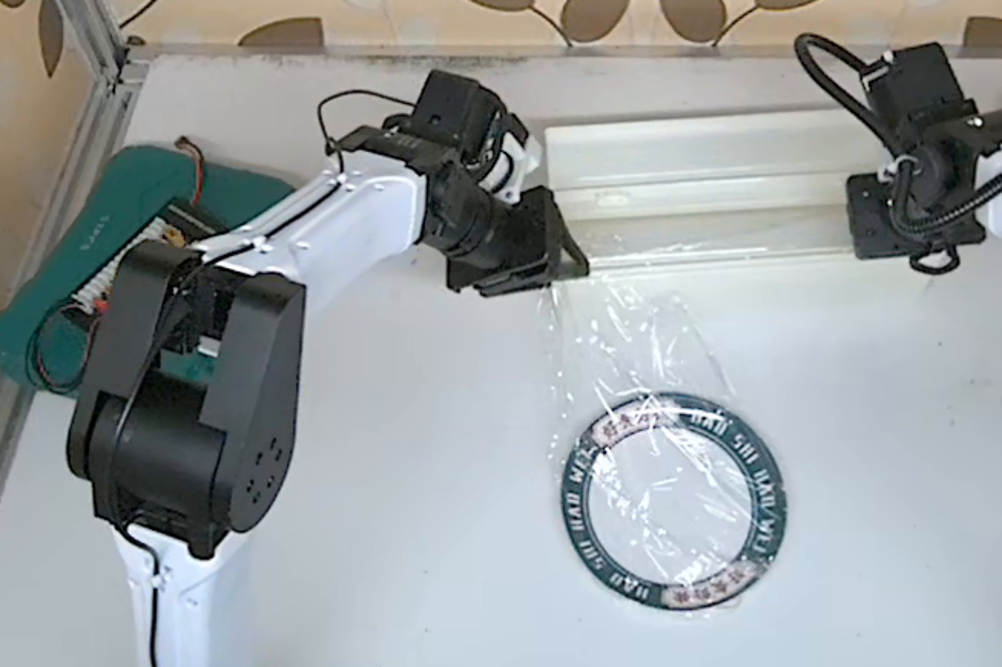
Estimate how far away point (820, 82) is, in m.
0.812
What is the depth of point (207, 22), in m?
1.238
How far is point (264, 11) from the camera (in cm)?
123.4
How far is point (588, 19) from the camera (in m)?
1.237
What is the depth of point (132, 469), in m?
0.540
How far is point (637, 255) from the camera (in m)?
0.982
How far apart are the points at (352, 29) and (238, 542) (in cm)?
75.6
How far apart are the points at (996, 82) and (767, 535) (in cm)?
56.7
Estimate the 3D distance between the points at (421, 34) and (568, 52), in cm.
16.5
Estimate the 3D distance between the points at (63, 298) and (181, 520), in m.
0.485
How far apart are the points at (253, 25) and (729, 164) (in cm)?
56.9
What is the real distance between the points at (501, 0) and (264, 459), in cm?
73.5
